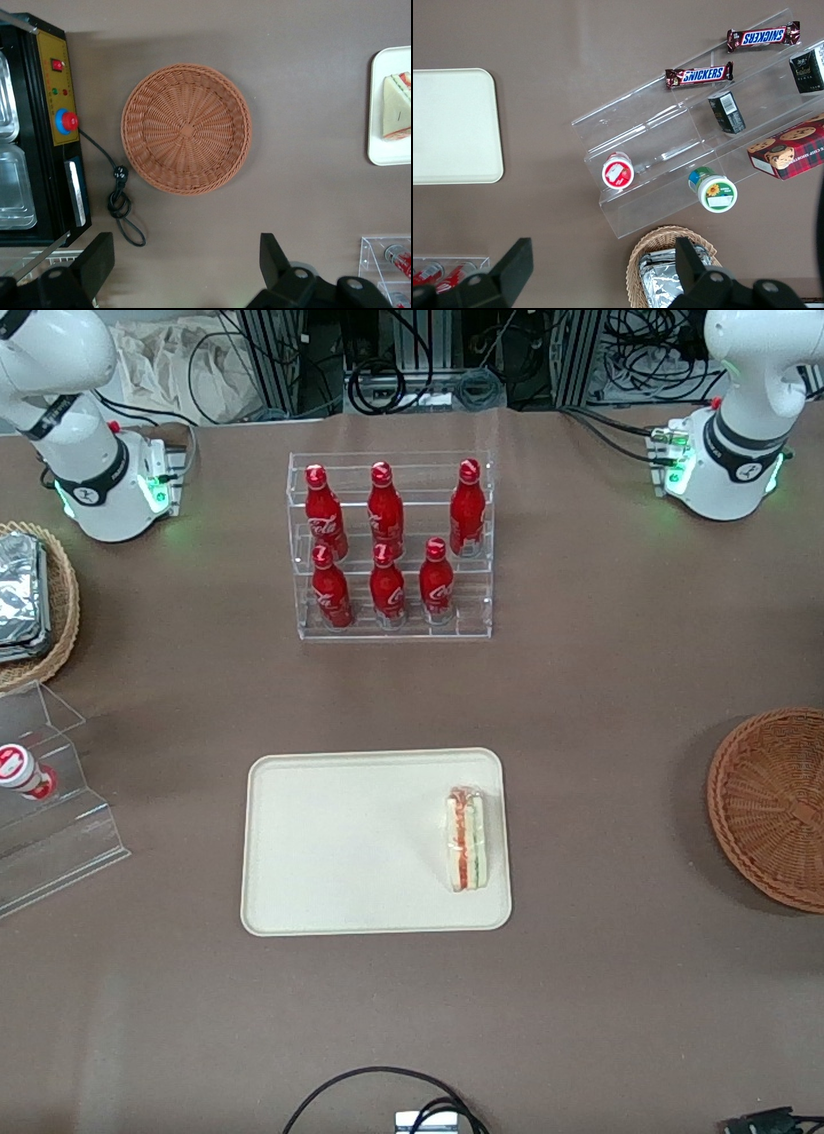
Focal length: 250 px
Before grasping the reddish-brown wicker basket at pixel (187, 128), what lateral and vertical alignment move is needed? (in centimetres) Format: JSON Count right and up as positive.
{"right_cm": -3.3, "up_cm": 4.8}

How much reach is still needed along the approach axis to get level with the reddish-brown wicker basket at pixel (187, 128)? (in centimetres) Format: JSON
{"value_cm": 44.2}

